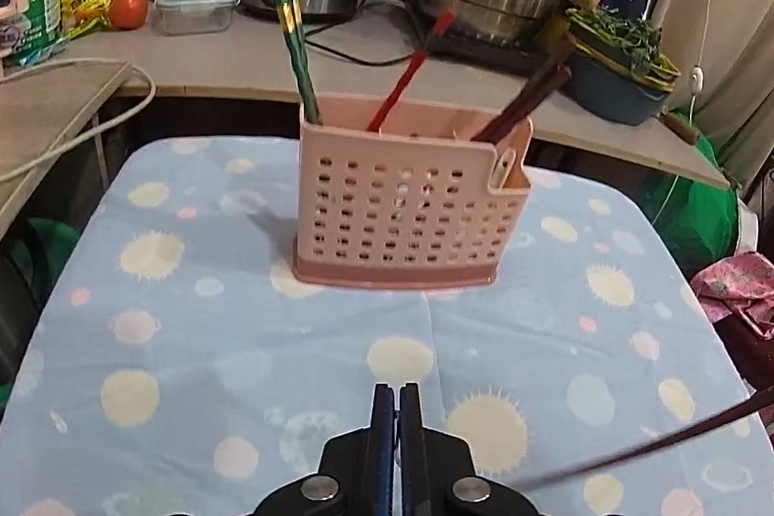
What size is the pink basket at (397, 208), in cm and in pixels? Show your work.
Actual span ≈ 17.9 cm
Edge pixels: (299, 188), (524, 202)
Apparent span = √((524 - 299)² + (202 - 188)²) = 225 px
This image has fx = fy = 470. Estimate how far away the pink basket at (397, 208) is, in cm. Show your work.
Distance = focal length × actual span / apparent span = 470 × 17.9 / 225 = 37.4 cm
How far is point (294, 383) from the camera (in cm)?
32.1
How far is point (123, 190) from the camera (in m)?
0.432
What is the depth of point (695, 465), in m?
0.318
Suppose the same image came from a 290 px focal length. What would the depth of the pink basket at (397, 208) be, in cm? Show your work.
Distance = focal length × actual span / apparent span = 290 × 17.9 / 225 = 23.1 cm
